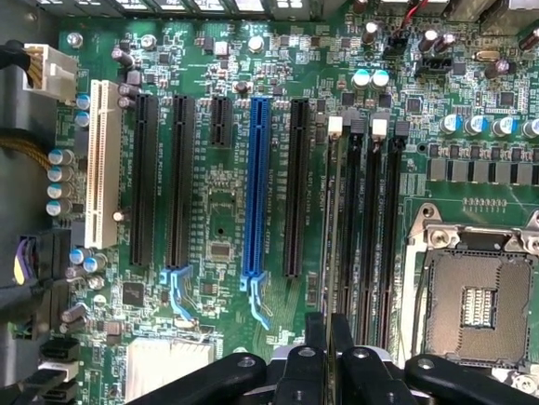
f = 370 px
Question: Can you estimate how wide the empty processor socket near (484, 294) actually is? [inches] Just the number.
Answer: 1.9

Question: How far is it from the ram near (330, 228) over to the empty processor socket near (484, 294)? [inches] Just the number.
Answer: 3.4

